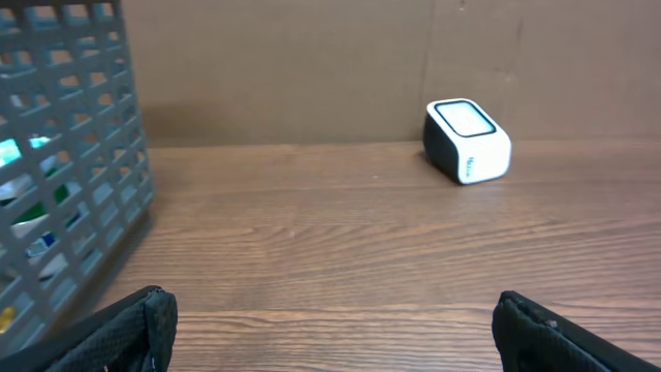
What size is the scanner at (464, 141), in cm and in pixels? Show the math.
Physical size ≈ 12.5 cm
Opposite edges: (422, 141), (510, 141)
Size in the image = 510 - 422 = 88 px
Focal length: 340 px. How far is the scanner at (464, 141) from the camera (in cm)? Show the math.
Depth = focal length · physical size / size in the image = 340 · 12.5 / 88 = 48.3 cm
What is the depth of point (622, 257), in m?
0.347
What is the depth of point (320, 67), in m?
0.570
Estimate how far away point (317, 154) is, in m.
0.584
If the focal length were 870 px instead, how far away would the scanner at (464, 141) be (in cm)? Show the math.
Depth = focal length · physical size / size in the image = 870 · 12.5 / 88 = 123.6 cm
